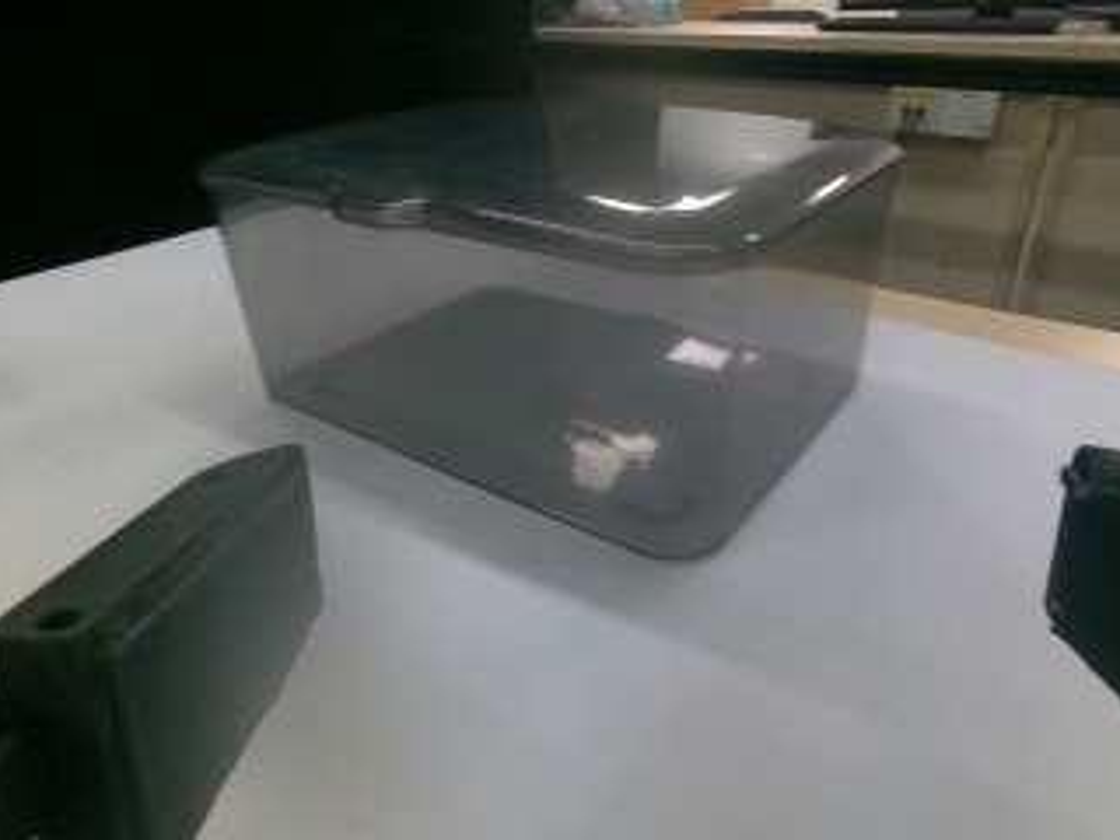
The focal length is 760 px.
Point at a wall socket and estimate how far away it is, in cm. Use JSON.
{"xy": [939, 113], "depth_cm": 127.7}
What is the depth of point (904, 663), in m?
0.203
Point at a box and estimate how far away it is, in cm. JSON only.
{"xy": [502, 253], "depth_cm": 22.3}
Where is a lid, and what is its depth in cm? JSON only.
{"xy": [652, 187], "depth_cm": 22.9}
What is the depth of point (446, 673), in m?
0.203
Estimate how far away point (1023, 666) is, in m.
0.202
